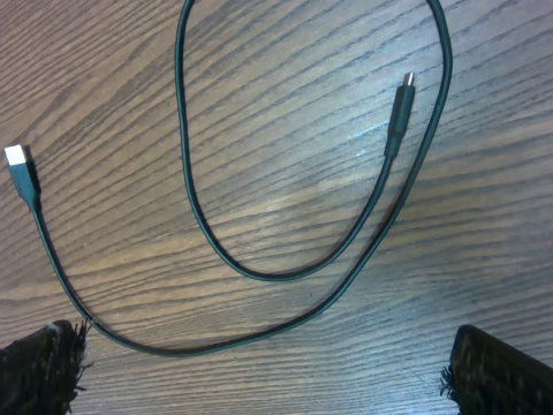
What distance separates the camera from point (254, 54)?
210 millimetres

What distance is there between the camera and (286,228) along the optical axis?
0.721 feet

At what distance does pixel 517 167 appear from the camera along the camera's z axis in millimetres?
177

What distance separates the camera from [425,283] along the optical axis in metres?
0.199

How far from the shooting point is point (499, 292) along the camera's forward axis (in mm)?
188

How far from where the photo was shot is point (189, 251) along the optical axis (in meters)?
0.244

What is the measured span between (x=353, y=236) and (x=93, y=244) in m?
0.187

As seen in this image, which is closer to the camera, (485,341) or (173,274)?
(485,341)

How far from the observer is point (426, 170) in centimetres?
19.0

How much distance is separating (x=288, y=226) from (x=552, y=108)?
140 millimetres

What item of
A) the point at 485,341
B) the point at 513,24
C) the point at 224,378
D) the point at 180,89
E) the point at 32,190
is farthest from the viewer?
the point at 32,190

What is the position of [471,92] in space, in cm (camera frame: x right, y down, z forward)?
(9.3, -5.5, 17.8)

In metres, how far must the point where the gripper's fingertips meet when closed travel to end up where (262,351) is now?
0.154

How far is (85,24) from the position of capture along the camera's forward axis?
24.4cm

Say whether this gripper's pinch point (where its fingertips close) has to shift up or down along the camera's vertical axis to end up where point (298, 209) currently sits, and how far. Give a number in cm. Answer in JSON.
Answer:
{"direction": "up", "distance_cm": 3.3}

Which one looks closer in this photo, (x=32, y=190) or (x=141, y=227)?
(x=141, y=227)

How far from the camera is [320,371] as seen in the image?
22.7 cm

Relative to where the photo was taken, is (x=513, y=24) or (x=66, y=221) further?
(x=66, y=221)

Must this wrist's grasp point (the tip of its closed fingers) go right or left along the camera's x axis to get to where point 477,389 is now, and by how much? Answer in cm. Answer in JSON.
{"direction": "right", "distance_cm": 4.6}

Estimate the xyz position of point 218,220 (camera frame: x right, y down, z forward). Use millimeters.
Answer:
(-36, 8, 234)

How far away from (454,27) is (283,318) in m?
0.181

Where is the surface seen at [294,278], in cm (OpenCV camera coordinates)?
(1.0, 4.2, 22.2)

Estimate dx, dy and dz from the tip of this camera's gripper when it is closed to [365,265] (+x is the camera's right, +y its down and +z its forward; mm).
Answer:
(51, -2, 113)

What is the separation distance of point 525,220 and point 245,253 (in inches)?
5.88

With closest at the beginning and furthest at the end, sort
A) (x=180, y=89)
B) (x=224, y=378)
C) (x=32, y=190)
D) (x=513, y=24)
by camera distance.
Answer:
(x=513, y=24) → (x=180, y=89) → (x=224, y=378) → (x=32, y=190)

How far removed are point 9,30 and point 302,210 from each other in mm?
251

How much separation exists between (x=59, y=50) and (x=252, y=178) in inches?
6.58
